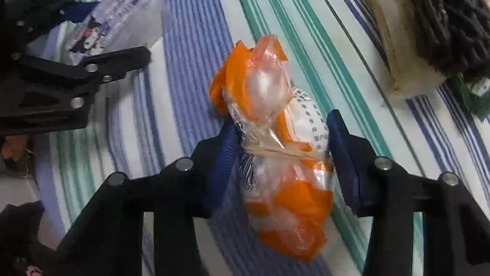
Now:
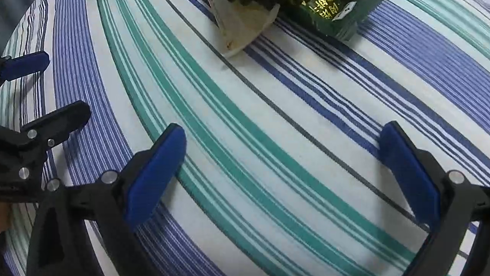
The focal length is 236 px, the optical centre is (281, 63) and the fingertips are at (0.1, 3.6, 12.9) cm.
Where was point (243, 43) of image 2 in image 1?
[408, 93]
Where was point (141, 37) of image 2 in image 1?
[294, 34]
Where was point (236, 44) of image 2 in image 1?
[403, 91]
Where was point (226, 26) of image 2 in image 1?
[401, 73]
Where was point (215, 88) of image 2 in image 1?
[373, 125]
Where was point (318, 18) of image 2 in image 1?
[464, 88]
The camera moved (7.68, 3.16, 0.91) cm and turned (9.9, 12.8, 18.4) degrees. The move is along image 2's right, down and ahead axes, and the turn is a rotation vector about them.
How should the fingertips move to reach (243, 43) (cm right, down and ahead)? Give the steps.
Match in image 1: (408, 93)
Lens distortion: too large to triangulate
Estimated depth ≈ 13.0 cm
Right of the camera = (x - centre x) × depth / focal length = (243 - 281) × 13.0 / 236 = -2.1 cm
Down from the camera = (y - centre y) × depth / focal length = (43 - 63) × 13.0 / 236 = -1.1 cm
Offset = (right, down, depth) - fingertips = (-2.1, -1.1, 13.0) - (0.1, 3.6, 12.9) = (-2.2, -4.7, 0.1) cm
Between the fingers? no
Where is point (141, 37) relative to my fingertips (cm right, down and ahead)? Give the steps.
Match in image 1: (294, 34)
Lens distortion: too large to triangulate
Estimated depth ≈ 15.4 cm
Right of the camera ≈ -10.5 cm
Down from the camera ≈ -2.0 cm
Offset = (right, down, depth) - fingertips = (-10.5, -2.0, 15.4) - (0.1, 3.6, 12.9) = (-10.6, -5.6, 2.5) cm
Between the fingers? no
